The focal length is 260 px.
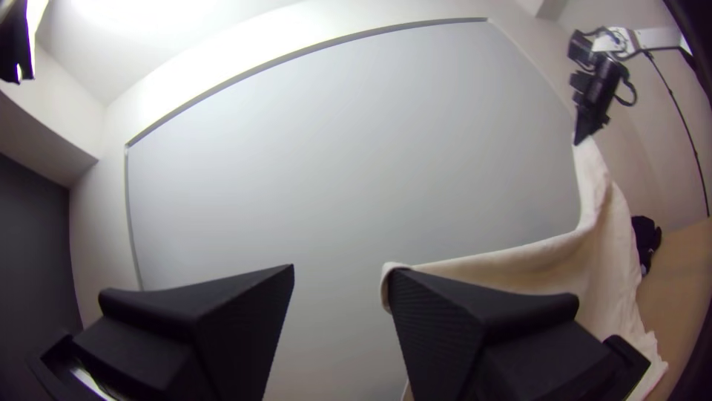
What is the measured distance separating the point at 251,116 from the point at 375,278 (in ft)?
2.120

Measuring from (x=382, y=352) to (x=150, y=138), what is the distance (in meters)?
1.133

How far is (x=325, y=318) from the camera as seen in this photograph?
0.616m

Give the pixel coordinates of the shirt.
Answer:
(549,264)

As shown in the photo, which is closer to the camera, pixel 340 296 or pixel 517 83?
pixel 340 296

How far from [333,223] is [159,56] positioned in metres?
1.324

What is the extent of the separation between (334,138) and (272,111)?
24.4cm

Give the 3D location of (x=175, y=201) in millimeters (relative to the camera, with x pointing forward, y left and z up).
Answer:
(738, 547, 13)

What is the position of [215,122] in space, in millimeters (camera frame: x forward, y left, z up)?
(809, 439, 298)

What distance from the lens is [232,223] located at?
2.304ft

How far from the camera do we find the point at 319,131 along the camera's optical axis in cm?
76.3

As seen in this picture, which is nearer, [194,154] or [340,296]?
[340,296]

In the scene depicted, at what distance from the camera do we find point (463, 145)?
71.9 cm

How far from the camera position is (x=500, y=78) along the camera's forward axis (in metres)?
0.792

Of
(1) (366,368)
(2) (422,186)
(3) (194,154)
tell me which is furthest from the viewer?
(3) (194,154)

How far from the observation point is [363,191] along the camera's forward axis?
70.0 centimetres

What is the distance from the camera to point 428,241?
2.135 ft

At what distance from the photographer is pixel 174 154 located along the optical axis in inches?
31.06
